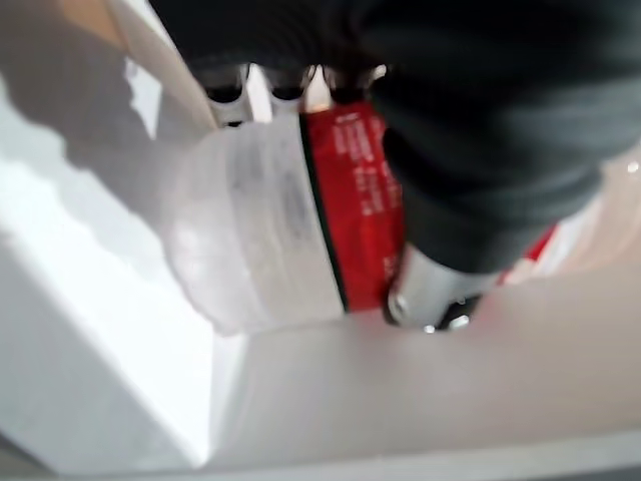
1. How far is pixel 402,399 from me, looking through this camera (cm)?
7.9
2. Pixel 143,133 is how far from the camera (cm)?
8.3
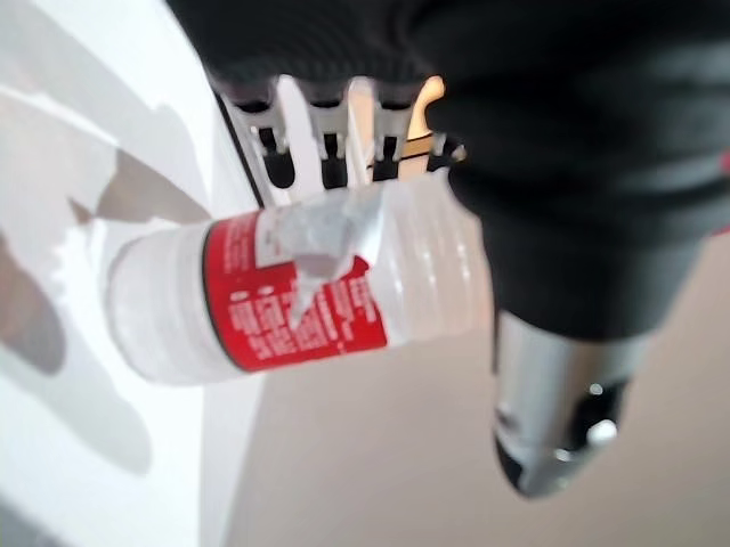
3. How far is pixel 341,136 from me, looking through this camera (cm)?
15.9
4. Pixel 19,180 is how far from the camera (cm)?
7.7
